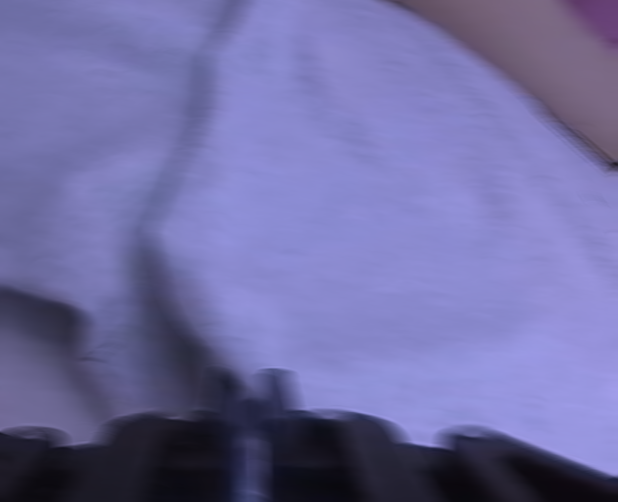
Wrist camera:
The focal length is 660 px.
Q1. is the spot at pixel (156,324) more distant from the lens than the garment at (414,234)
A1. No.

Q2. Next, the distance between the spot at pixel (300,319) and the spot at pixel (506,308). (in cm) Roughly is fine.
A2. 13

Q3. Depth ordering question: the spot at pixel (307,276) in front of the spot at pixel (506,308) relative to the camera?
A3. Yes.

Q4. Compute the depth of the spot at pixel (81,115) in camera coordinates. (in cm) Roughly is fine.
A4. 22

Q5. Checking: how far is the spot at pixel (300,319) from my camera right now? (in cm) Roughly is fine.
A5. 22

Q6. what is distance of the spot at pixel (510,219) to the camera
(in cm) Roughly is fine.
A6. 35

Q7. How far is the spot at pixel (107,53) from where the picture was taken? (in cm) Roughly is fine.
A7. 25

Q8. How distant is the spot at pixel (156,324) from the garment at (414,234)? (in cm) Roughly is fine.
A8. 14

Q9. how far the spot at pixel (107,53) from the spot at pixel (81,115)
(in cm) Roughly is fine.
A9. 4

